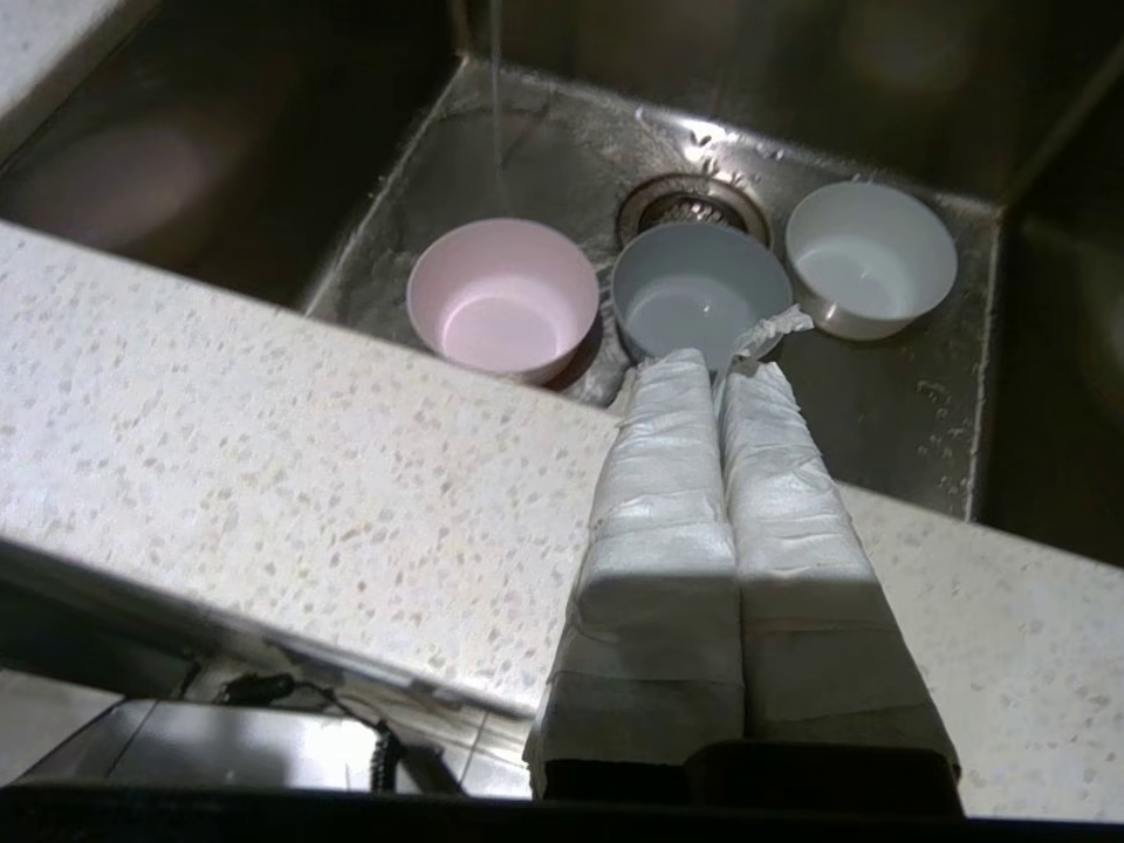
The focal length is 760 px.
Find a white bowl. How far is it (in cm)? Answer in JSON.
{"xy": [871, 259], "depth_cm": 55.9}
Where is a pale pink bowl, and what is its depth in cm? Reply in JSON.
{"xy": [501, 296], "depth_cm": 53.0}
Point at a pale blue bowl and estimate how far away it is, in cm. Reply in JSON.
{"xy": [699, 290], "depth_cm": 54.2}
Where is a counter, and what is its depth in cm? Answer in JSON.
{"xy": [234, 445], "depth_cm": 24.0}
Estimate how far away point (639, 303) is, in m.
0.534
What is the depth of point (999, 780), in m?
0.209
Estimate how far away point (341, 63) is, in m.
0.493
